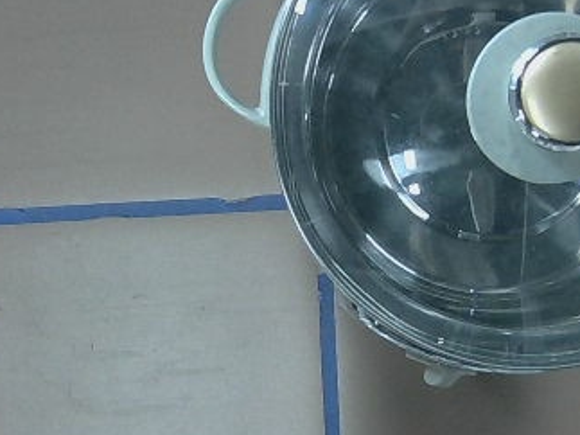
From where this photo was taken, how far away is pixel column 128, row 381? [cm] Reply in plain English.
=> Roughly 53.5 cm from the viewpoint.
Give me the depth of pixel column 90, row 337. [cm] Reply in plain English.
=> 53.4 cm.
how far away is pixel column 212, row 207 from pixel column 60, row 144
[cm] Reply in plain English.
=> Roughly 10.2 cm in a straight line.
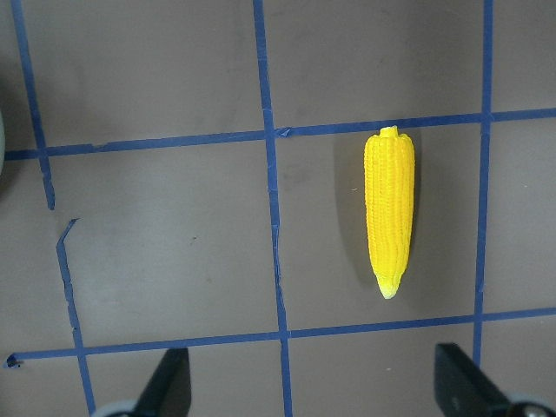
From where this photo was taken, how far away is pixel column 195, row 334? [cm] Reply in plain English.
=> Roughly 48.1 cm from the viewpoint.
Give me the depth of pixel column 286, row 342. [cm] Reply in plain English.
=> 48.7 cm.
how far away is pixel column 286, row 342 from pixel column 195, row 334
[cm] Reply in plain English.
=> Roughly 10.9 cm in a straight line.
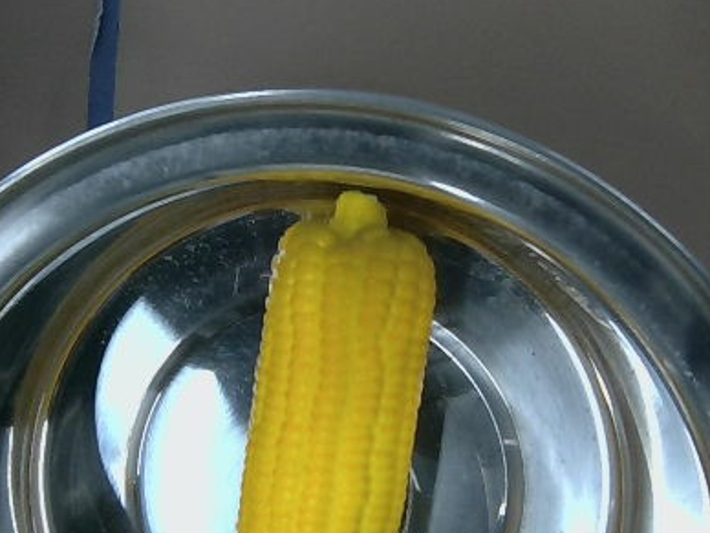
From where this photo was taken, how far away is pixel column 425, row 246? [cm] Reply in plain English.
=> Roughly 25.4 cm from the viewpoint.
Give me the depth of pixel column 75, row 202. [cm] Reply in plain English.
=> 18.8 cm.
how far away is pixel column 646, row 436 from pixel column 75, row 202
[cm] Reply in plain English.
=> Roughly 16.5 cm in a straight line.
